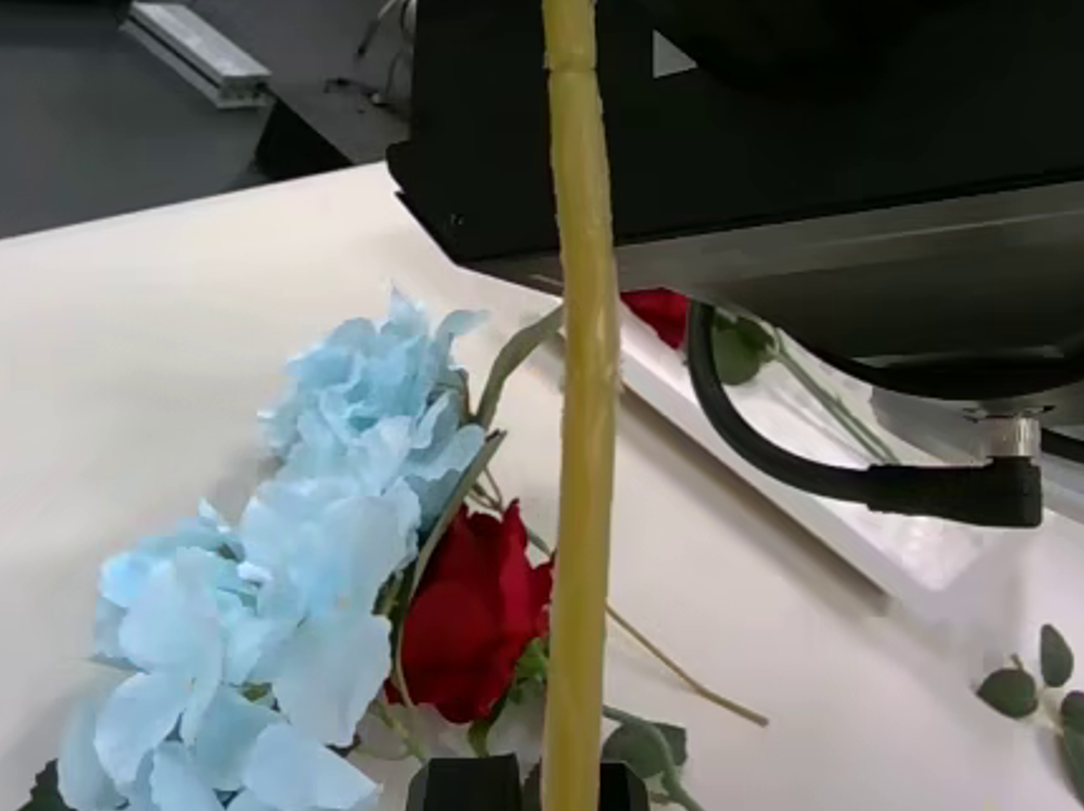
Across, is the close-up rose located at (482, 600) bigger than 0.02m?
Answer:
Yes.
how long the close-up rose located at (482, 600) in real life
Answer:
around 0.075m
